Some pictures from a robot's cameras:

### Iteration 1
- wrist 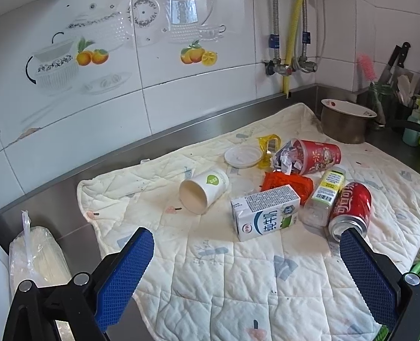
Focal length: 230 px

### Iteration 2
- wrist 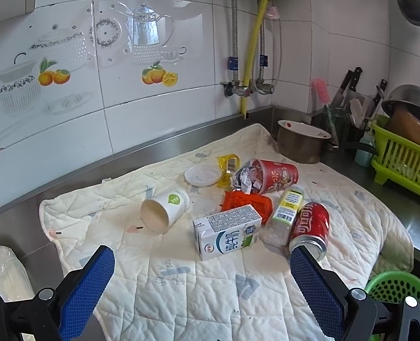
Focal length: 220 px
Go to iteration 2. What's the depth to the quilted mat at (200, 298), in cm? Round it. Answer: 28

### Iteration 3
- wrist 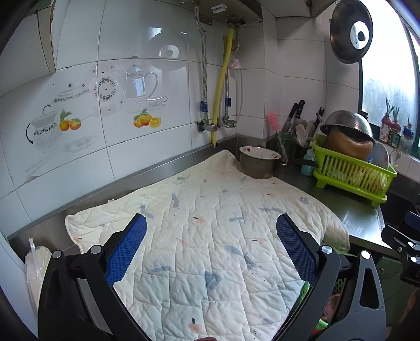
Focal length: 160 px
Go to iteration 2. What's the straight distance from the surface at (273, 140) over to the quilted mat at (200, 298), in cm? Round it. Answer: 63
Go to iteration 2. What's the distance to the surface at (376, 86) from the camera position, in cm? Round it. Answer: 63
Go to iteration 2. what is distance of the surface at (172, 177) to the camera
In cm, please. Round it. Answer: 56
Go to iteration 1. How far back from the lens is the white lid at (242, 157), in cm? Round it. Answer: 58
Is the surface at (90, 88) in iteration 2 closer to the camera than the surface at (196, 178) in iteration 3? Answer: Yep
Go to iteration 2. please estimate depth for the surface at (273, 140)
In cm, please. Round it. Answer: 78
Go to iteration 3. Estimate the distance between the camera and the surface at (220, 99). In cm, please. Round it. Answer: 63
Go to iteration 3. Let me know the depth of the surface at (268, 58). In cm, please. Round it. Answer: 61
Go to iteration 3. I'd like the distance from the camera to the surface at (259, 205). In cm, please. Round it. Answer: 50
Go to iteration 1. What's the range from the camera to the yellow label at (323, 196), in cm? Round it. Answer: 35
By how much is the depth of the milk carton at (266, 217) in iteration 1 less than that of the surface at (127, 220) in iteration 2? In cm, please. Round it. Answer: 7
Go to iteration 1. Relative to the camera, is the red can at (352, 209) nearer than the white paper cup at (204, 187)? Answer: Yep
